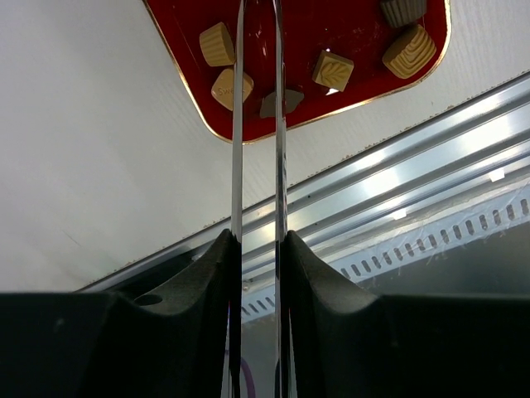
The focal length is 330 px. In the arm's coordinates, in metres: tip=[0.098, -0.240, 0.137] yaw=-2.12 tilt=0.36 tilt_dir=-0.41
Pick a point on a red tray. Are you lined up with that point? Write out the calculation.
Red tray: pixel (350, 28)
Where the gripper would land: (268, 143)
Gap right in the picture ≈ 0.054 m
Gap up in the picture ≈ 0.082 m
Picture right, in the arm's axes = (cos(yaw), sin(yaw)) = (cos(-2.12), sin(-2.12)) = (-0.522, -0.853)
Picture up, in the arm's axes = (-sin(yaw), cos(yaw)) = (0.853, -0.522)
Move = gap right × picture right + gap up × picture up = 0.054 × (-0.522, -0.853) + 0.082 × (0.853, -0.522) = (0.042, -0.089) m
New position = tip + move = (0.098, -0.240) + (0.042, -0.089) = (0.140, -0.329) m
Distance to move = √(0.042² + (-0.089)²) = 0.098 m
Lined up (within 0.02 m)? 0.098 ≥ 0.02, so no
